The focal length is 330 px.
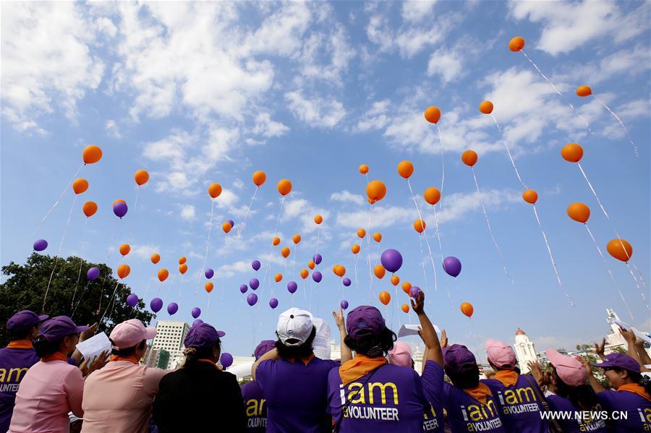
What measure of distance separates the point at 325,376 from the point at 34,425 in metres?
1.89

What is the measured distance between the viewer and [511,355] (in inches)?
104

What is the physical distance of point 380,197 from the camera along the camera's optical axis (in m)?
7.18

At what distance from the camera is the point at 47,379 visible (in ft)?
7.13

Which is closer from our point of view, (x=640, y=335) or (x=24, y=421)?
(x=24, y=421)

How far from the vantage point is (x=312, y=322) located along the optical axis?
6.80ft

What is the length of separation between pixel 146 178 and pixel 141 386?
7.92 m

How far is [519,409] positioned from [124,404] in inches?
104

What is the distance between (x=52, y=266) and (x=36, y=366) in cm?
1819

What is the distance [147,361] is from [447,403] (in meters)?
4.02

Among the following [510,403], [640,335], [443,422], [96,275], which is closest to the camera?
[443,422]

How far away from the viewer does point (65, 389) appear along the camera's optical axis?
2178mm

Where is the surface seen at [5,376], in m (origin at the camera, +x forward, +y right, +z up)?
(2.52, -2.47, -1.23)

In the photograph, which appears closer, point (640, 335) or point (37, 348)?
point (37, 348)

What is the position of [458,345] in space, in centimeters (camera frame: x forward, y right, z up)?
(245, 100, -97)

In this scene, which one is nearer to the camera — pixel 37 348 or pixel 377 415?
pixel 377 415

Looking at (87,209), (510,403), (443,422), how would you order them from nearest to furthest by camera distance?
(443,422) < (510,403) < (87,209)

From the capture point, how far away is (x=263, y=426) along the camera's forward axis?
2.14 metres

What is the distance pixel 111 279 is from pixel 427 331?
20374 millimetres

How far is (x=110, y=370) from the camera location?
6.63ft

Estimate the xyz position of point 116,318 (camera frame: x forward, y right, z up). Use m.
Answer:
(17.39, -11.14, -5.43)

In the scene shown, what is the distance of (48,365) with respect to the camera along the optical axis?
2.26 m

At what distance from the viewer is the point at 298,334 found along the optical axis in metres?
1.91
